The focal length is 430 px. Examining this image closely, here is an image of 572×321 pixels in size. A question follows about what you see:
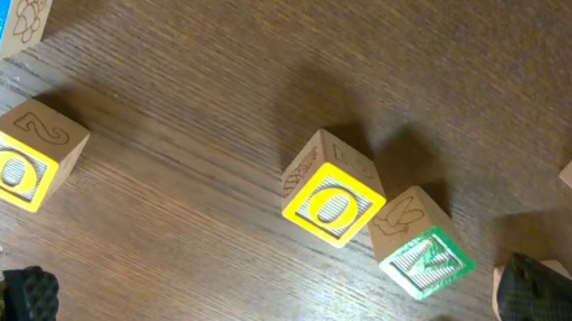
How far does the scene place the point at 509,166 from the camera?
0.630ft

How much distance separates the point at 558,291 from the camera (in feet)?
0.249

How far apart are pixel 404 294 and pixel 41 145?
0.619 feet

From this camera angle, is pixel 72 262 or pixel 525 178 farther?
pixel 72 262

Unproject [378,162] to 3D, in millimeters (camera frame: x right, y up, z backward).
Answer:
(41, -1, -192)

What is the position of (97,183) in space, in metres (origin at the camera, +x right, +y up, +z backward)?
(-0.091, -0.011, -0.201)

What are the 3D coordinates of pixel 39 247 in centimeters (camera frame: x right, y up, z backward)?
(-13.1, -4.6, -22.1)

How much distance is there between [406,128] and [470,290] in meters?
0.102

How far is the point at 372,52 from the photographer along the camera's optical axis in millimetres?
169

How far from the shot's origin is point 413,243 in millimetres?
176

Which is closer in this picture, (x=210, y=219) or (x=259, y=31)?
(x=259, y=31)

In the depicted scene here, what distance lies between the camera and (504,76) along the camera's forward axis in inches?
6.79

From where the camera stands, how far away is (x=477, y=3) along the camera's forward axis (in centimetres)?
15.9

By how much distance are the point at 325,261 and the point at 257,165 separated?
2.57 inches

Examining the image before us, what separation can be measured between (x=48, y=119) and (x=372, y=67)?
13.7cm

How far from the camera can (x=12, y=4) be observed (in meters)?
0.133

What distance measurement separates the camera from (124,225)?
21.3 centimetres

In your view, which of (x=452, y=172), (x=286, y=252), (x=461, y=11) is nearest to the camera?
(x=461, y=11)

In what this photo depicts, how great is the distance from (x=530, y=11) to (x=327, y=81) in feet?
0.263

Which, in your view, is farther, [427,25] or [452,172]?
[452,172]

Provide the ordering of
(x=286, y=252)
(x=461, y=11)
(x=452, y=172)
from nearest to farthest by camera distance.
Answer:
(x=461, y=11)
(x=452, y=172)
(x=286, y=252)

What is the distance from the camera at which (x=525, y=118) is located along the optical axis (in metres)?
0.181

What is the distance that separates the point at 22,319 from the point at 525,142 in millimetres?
190
